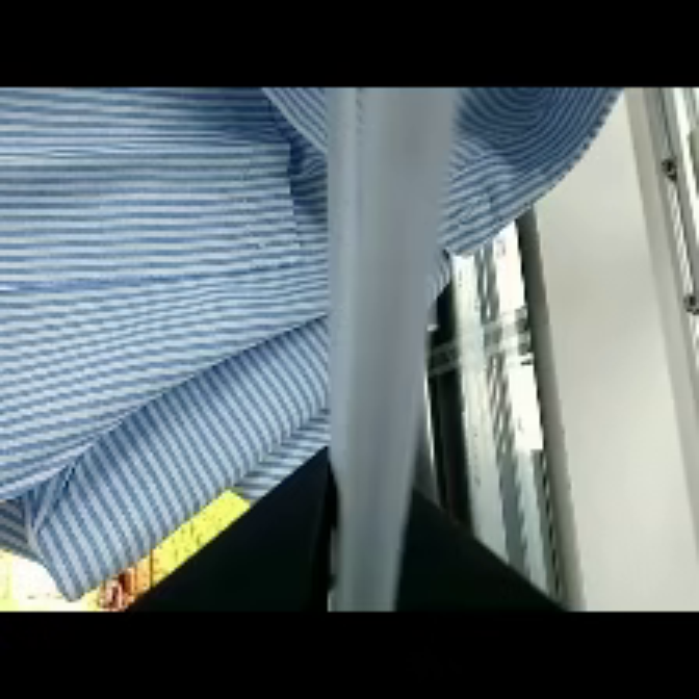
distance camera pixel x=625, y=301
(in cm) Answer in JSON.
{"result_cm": 35.0}
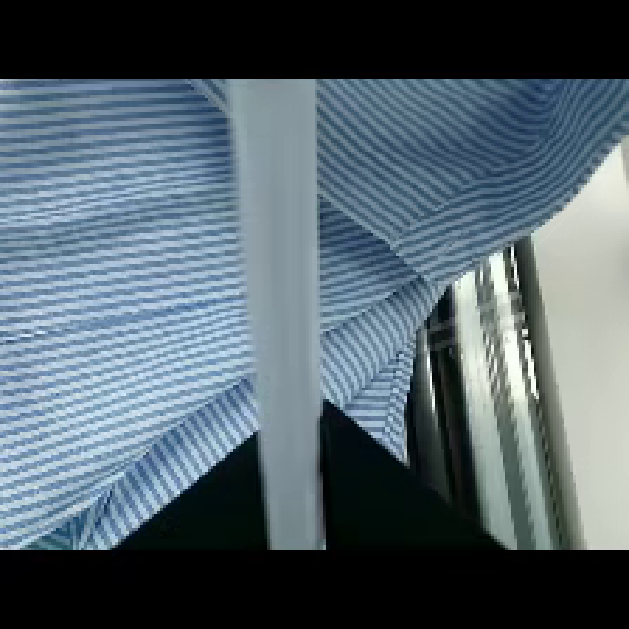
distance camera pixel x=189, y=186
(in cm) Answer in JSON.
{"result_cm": 25.3}
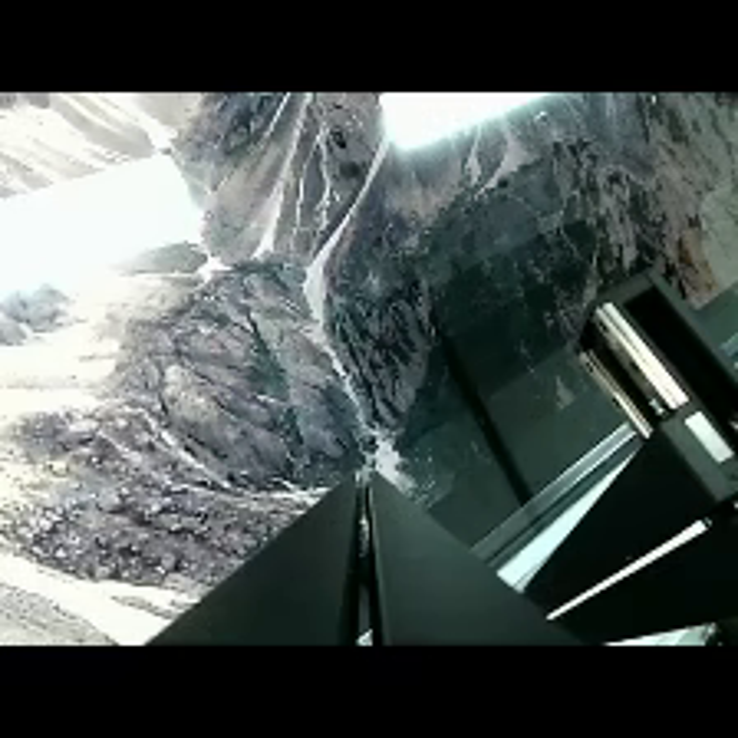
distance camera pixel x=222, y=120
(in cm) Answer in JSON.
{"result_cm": 49.1}
